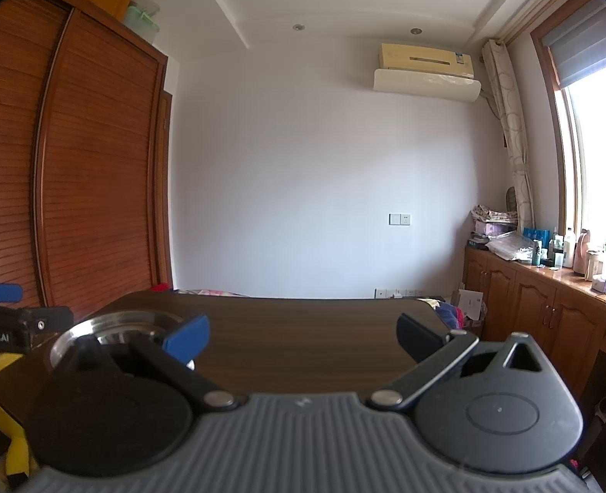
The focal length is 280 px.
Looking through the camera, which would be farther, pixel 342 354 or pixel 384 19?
pixel 384 19

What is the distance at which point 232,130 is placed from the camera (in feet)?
7.20

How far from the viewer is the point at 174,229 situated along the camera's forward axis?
2393mm

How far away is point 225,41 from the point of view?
1.90 m

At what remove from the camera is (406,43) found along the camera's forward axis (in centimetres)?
188.3

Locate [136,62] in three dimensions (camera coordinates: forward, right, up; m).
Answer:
(0.997, -0.822, 0.904)

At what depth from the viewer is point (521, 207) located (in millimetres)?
1550

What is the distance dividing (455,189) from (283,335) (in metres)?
2.10

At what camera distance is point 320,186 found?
7.088 feet

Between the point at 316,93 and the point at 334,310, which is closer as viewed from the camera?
the point at 334,310

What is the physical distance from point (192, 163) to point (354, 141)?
4.554 feet

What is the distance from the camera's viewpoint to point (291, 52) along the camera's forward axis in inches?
79.78

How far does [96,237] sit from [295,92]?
6.040ft

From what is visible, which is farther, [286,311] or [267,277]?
[267,277]

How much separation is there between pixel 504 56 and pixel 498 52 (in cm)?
5.9

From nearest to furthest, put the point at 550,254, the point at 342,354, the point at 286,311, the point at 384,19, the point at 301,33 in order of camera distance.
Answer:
the point at 342,354 < the point at 286,311 < the point at 550,254 < the point at 384,19 < the point at 301,33

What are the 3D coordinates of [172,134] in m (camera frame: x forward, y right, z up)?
(2.271, -1.204, 1.031)

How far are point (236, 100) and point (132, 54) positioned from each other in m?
1.27

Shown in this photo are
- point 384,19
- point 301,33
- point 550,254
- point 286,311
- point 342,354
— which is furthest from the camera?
point 301,33

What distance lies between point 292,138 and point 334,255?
99.1 centimetres

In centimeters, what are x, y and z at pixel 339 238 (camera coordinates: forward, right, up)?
(219.8, 28.1, 5.9)

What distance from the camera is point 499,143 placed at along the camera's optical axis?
1.87 metres

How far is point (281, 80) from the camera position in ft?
6.81
